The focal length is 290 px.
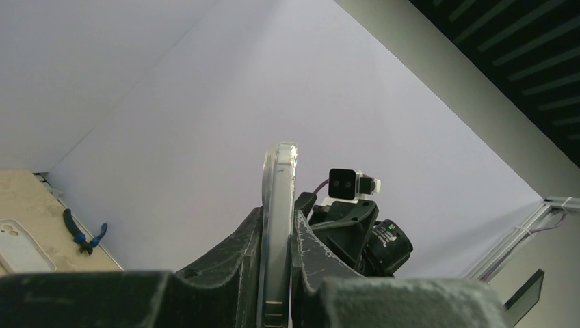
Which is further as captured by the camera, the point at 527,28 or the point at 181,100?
the point at 527,28

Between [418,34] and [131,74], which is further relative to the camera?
[418,34]

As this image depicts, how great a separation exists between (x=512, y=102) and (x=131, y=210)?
276.8cm

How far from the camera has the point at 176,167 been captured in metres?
0.83

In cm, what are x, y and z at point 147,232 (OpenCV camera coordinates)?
(-42.0, 18.9, 83.2)

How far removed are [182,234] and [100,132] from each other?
38.6cm

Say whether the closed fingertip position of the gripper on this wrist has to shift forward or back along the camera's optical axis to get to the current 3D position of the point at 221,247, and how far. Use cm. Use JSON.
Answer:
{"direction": "back", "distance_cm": 5.4}

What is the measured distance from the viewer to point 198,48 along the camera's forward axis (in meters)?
0.84

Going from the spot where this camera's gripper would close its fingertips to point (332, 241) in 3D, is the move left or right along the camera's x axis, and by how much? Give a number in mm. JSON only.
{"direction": "right", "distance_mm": 46}

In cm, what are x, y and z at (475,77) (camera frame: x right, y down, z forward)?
(145.1, -71.6, 233.9)

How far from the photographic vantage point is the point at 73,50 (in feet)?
2.05

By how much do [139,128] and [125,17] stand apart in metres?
0.30

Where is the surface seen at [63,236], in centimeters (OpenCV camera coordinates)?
(-56.0, 16.8, 70.2)

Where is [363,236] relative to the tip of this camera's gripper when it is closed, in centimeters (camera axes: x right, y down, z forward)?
(8.4, 5.2, 17.4)

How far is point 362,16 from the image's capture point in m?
2.36

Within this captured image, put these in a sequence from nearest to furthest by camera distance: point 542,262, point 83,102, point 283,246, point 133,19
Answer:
point 283,246 → point 133,19 → point 83,102 → point 542,262

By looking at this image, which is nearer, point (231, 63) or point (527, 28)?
point (231, 63)

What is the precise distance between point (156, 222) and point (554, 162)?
2.87m

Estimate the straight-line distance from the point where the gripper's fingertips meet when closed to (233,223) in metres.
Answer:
0.70

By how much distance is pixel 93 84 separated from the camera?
734mm

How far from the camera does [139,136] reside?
2.770 ft

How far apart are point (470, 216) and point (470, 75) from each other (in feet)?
6.60

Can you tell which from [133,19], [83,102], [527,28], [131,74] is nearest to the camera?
[133,19]

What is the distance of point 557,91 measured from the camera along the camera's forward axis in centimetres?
205.8

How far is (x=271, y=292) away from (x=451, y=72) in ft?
8.82

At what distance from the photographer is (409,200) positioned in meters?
0.80

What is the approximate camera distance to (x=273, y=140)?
0.82 metres
